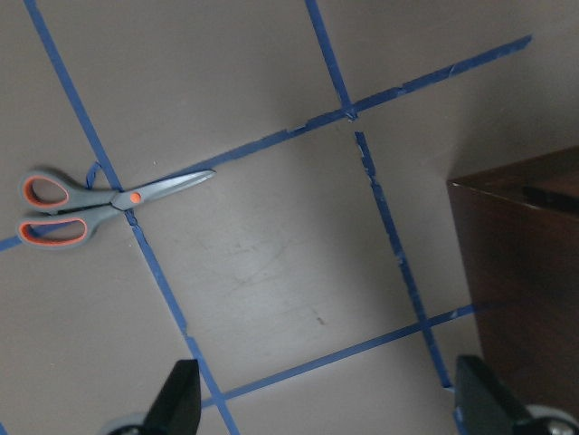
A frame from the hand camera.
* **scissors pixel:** x=99, y=201
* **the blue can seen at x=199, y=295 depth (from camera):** not visible
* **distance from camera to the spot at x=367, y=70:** 40 centimeters
